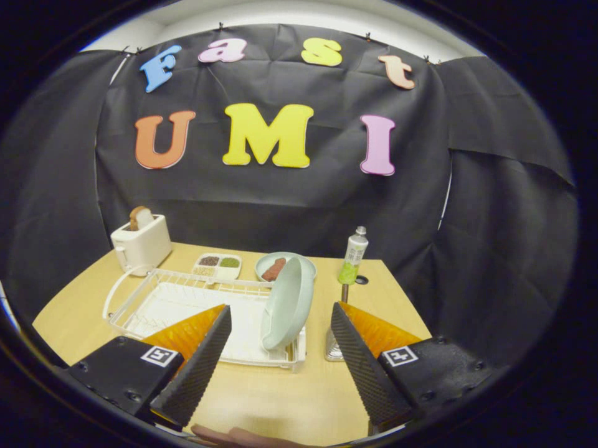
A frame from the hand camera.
the surface at <211, 132> camera range - 67cm
depth to the surface at <121, 264> - 43cm
estimated depth of the surface at <242, 162> - 73cm
nearer the camera, the surface at <166, 109> or the surface at <428, 214> - the surface at <166, 109>
the surface at <213, 127> depth (from camera) - 66cm
distance the surface at <211, 132> to the surface at <428, 214> - 108cm
distance from camera to the surface at <308, 368> - 30cm
